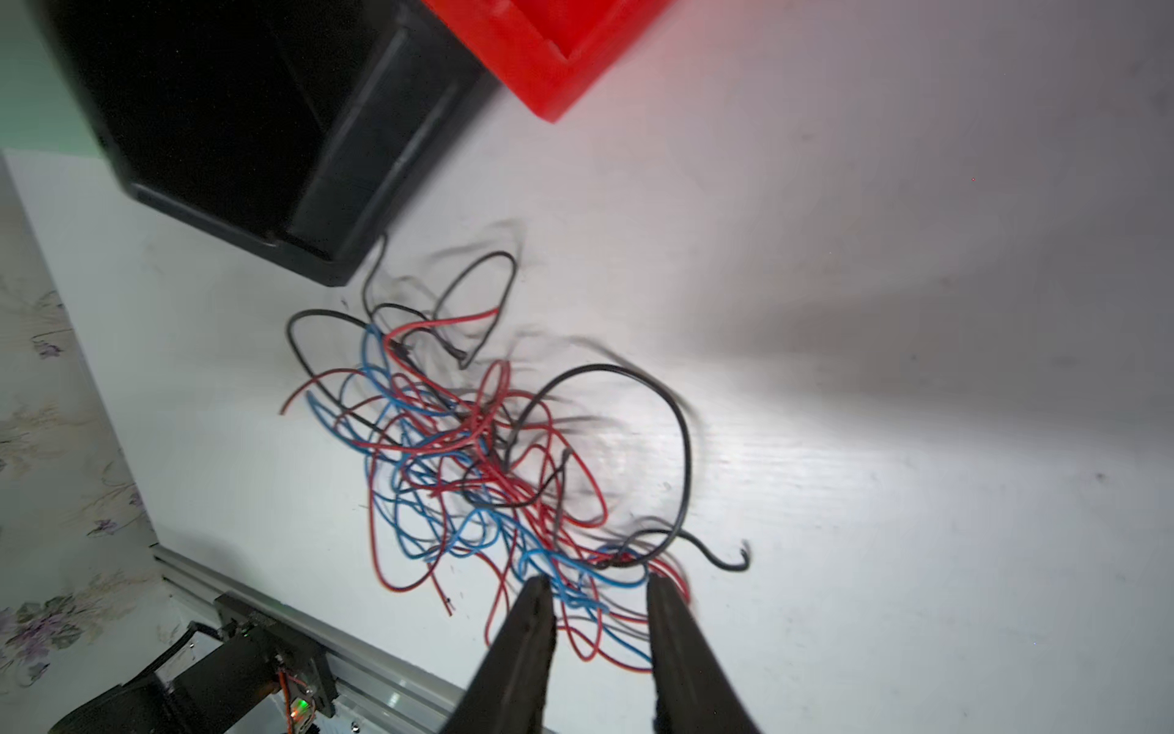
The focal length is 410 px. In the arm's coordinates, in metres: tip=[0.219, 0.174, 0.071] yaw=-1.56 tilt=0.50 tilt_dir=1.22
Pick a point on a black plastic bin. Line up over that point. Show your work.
Black plastic bin: pixel (275, 118)
Going straight down, the gripper lands at: (677, 458)
Offset right in the picture ≈ -0.178 m
Offset up in the picture ≈ 0.120 m
Picture right, in the arm's axes = (cos(yaw), sin(yaw)) = (cos(-1.56), sin(-1.56)) = (0.011, -1.000)
Picture up, in the arm's axes = (-sin(yaw), cos(yaw)) = (1.000, 0.011)
Move = offset right × picture right + offset up × picture up = -0.178 × (0.011, -1.000) + 0.120 × (1.000, 0.011) = (0.118, 0.179) m
Goal = tip + move = (0.219, 0.174) + (0.118, 0.179) = (0.337, 0.353) m
Distance to move = √(0.118² + 0.179²) = 0.214 m
Lined up already (within 0.02 m)? 0.214 ≥ 0.02, so no
